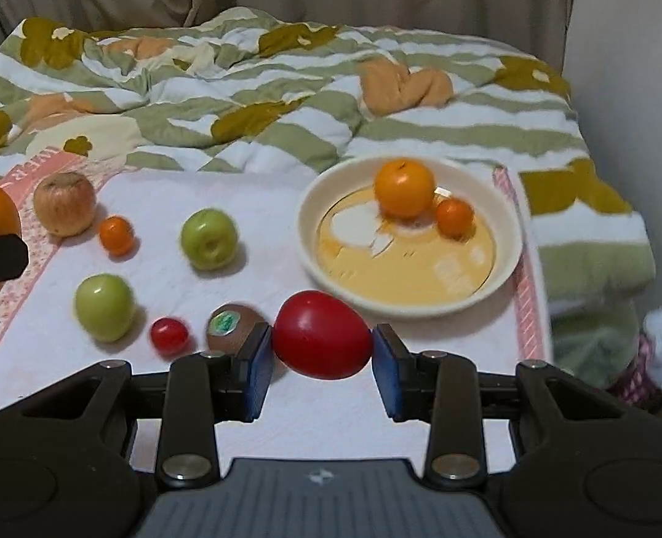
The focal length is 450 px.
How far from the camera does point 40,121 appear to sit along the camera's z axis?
90.8cm

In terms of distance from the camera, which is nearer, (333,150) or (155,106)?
(333,150)

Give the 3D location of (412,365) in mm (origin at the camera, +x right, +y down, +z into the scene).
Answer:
(19, 23, 107)

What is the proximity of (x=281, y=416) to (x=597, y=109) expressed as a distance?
3.762 ft

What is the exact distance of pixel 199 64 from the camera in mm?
1095

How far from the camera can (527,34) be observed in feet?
4.274

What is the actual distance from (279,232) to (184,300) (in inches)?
4.44

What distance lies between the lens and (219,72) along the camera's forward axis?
3.684ft

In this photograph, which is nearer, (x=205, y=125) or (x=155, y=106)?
(x=205, y=125)

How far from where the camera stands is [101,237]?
1.320ft

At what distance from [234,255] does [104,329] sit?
138 mm

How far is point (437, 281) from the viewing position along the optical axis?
381 millimetres

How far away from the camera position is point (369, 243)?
0.412 m

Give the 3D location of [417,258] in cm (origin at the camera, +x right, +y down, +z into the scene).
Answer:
(7.6, -0.9, 39.9)

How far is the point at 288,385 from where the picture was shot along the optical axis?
32.8 centimetres

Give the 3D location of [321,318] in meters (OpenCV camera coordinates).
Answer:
(-0.003, 0.015, 0.138)

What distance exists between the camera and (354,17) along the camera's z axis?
4.501ft

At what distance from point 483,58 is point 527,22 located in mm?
446

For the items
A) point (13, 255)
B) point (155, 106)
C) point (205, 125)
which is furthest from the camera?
point (155, 106)

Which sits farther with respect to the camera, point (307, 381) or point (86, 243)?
point (86, 243)

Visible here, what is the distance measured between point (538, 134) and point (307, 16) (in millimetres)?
968

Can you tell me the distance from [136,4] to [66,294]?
52.23 inches

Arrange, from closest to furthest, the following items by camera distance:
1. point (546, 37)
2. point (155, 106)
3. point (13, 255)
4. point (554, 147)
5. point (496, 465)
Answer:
point (13, 255) < point (496, 465) < point (554, 147) < point (155, 106) < point (546, 37)
